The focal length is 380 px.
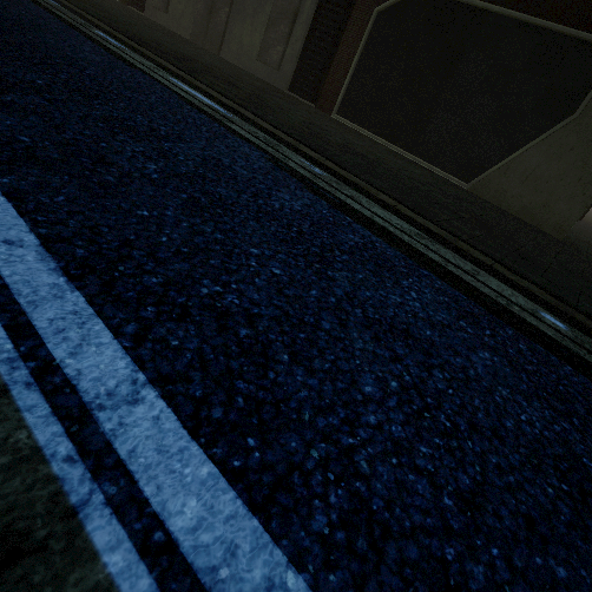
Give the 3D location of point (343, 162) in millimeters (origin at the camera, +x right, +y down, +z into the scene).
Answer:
(674, -1878, 5203)

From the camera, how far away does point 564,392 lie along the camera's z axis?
2192mm

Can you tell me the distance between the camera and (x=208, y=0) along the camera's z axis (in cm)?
1173

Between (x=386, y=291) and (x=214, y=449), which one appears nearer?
(x=214, y=449)

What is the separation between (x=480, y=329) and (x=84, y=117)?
325 cm

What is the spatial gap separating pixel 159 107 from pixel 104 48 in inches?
104

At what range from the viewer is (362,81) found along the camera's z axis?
30.6ft

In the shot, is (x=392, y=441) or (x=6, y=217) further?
(x=6, y=217)

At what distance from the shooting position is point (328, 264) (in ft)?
7.80

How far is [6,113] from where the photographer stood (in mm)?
2372

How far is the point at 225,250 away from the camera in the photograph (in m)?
2.03

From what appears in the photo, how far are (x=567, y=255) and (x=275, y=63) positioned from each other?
914cm

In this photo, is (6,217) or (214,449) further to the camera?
(6,217)

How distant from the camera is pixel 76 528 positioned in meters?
0.83

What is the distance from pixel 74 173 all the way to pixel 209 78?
5843 millimetres

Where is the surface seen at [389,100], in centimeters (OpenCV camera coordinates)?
(230, -477, 900)

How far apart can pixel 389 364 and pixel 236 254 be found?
0.98 m

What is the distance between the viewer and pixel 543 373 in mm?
2288

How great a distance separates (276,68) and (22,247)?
1127 cm

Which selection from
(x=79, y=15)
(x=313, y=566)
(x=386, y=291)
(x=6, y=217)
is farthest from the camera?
(x=79, y=15)

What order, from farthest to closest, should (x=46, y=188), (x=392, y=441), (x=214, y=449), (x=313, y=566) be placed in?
(x=46, y=188)
(x=392, y=441)
(x=214, y=449)
(x=313, y=566)

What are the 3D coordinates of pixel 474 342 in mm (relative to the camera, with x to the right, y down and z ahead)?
(1087, 280, 2272)

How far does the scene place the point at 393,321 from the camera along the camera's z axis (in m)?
2.10
